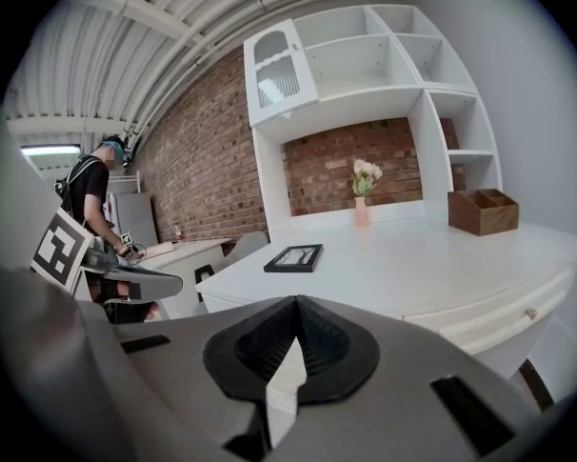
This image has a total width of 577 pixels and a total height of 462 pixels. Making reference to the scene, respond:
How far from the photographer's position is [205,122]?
1.020m

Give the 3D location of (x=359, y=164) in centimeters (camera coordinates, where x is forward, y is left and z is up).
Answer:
(55.5, -31.1, 29.4)

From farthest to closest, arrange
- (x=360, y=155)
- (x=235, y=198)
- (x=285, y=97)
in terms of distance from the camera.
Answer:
(x=235, y=198), (x=360, y=155), (x=285, y=97)

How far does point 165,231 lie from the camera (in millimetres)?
1669

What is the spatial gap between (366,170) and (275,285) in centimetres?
57.9

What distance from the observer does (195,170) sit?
1165mm

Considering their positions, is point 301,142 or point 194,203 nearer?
point 301,142

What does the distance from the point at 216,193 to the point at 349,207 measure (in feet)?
3.315

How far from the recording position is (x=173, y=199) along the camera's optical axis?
4.641ft

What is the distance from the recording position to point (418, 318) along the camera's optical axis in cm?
12.6

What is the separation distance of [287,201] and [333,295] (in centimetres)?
63.3

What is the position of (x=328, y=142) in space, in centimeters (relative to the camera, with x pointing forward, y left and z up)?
(70.1, -22.1, 49.3)

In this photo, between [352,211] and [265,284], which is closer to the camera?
[265,284]

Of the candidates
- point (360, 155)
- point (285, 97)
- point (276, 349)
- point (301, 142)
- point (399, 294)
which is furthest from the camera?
point (301, 142)

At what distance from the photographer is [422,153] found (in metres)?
0.432

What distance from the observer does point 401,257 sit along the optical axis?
0.248 metres

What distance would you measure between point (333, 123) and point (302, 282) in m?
0.715

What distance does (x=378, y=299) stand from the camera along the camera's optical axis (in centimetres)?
16.3

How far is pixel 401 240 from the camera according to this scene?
33.5 centimetres

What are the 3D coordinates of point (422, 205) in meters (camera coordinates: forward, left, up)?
(0.516, -0.630, 0.117)

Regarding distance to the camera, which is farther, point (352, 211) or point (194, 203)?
point (194, 203)

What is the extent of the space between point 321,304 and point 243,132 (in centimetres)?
115.8

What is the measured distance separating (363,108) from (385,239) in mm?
545
